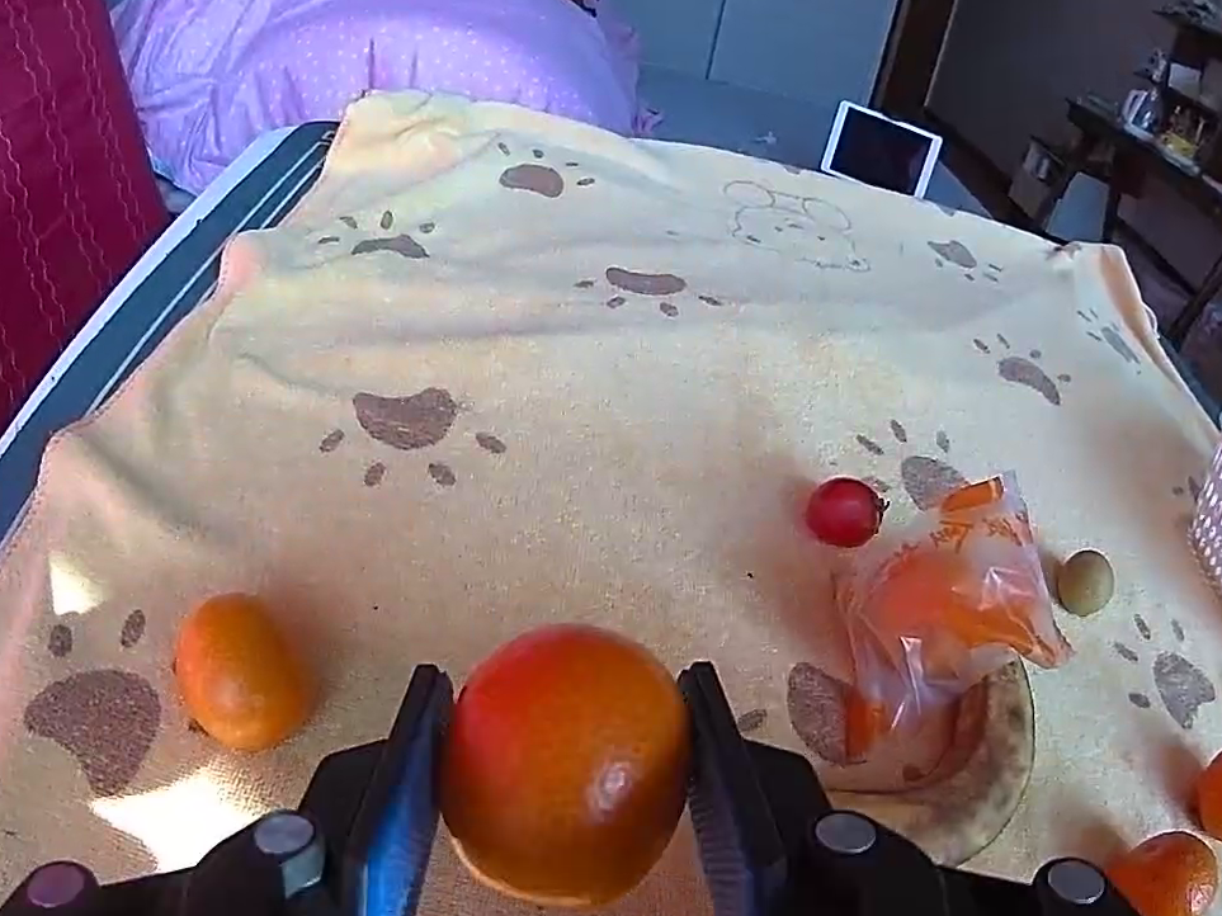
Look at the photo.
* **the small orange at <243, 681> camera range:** 19.0 cm
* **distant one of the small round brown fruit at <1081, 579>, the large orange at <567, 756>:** the small round brown fruit
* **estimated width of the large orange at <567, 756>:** 3.4 cm
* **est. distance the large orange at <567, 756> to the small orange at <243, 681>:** 12.7 cm
